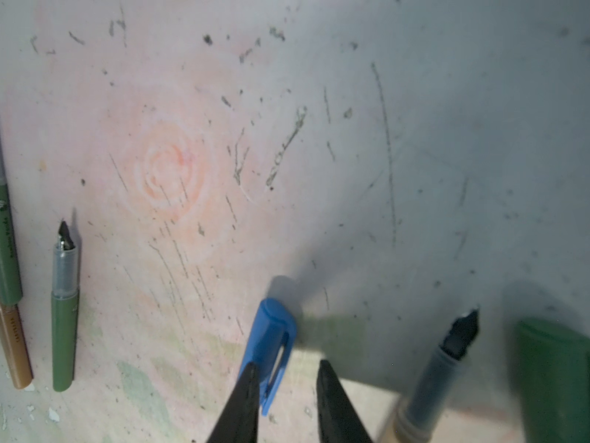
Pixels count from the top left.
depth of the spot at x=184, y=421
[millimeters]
approx. 134 millimeters
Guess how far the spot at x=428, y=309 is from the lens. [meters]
approx. 0.082 meters
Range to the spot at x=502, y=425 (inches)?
approx. 3.2 inches
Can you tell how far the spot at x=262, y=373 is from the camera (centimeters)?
approx. 9.5 centimeters
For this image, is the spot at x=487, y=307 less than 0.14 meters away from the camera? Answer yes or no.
yes
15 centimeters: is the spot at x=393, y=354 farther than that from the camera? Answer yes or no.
no
